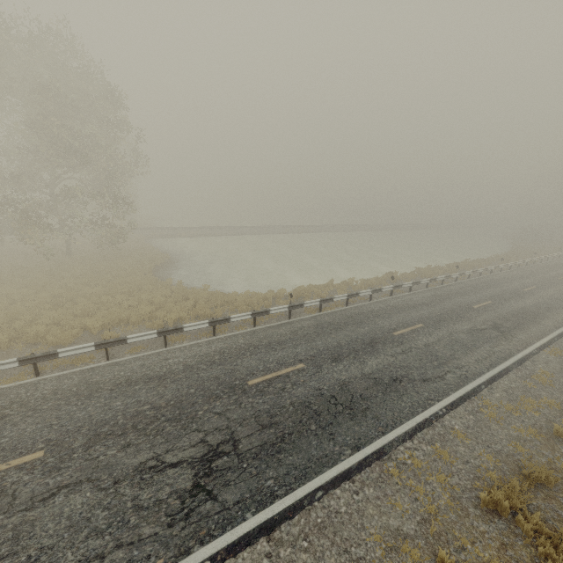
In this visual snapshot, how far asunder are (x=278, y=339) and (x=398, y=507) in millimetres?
7026

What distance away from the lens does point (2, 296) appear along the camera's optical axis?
49.7ft

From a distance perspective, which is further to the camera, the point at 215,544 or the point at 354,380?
the point at 354,380

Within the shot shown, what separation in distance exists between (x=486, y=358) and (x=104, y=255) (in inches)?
1137

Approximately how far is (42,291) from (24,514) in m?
14.4

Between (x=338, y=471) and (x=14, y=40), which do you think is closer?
(x=338, y=471)

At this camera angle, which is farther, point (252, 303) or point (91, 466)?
point (252, 303)

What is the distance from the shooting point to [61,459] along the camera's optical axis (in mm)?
6332

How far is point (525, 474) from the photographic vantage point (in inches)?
252

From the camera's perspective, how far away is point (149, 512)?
544 centimetres

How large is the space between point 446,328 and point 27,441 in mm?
15919

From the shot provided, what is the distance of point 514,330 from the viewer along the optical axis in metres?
14.1

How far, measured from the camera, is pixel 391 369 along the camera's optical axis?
405 inches

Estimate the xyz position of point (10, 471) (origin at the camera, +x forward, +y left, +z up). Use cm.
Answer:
(601, 577, -406)

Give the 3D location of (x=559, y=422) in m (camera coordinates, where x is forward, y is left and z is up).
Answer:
(8.52, -8.43, -4.28)

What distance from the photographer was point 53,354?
30.3ft

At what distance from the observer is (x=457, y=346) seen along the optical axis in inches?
482

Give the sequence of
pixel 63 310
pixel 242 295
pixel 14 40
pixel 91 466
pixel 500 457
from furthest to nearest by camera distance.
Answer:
pixel 14 40 > pixel 242 295 > pixel 63 310 > pixel 500 457 > pixel 91 466

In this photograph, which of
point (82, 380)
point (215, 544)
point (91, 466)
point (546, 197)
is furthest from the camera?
point (546, 197)

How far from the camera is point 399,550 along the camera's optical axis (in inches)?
206

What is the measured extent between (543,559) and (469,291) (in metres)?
17.5

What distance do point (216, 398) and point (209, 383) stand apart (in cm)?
82

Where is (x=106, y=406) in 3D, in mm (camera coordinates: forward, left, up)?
(7914, 4934, -3524)
